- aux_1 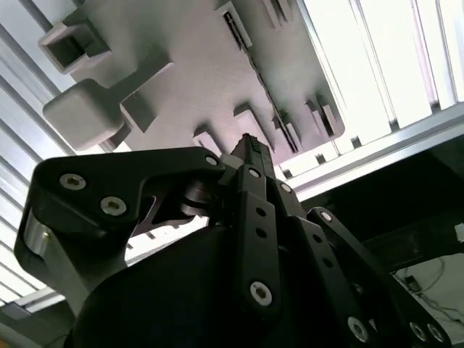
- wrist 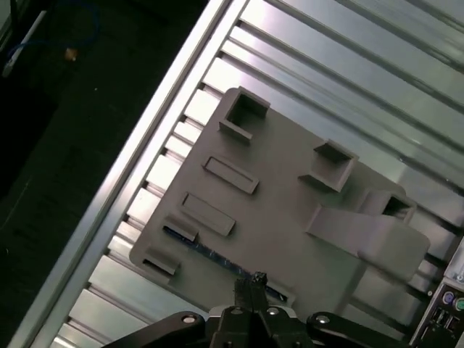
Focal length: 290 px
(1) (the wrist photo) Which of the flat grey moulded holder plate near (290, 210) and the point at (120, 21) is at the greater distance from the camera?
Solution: the point at (120, 21)
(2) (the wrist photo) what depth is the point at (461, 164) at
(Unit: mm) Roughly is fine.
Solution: approximately 306 millimetres
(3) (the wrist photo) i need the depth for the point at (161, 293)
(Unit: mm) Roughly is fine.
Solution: approximately 292 millimetres
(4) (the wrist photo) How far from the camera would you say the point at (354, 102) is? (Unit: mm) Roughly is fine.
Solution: approximately 305 millimetres
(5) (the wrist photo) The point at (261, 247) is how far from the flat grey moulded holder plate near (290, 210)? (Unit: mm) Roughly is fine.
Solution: approximately 48 millimetres
